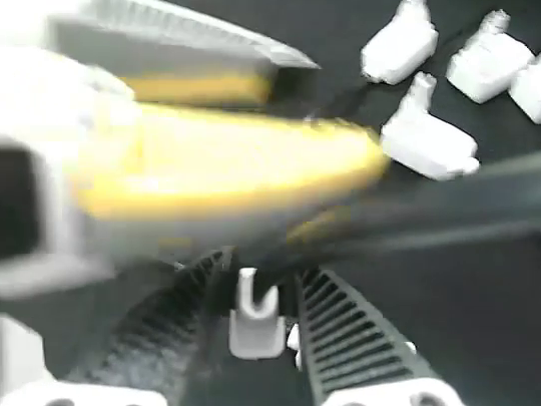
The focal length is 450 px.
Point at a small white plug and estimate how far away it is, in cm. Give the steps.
Location: (256, 322)
Opposite edges: (229, 313), (280, 313)
Apparent span = 280 - 229 = 51 px
Actual span ≈ 1.3 cm
Distance from the camera = focal length × actual span / apparent span = 450 × 1.3 / 51 = 11.5 cm
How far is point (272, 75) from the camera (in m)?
0.132
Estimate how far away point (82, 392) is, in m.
0.075
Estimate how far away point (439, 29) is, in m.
0.326
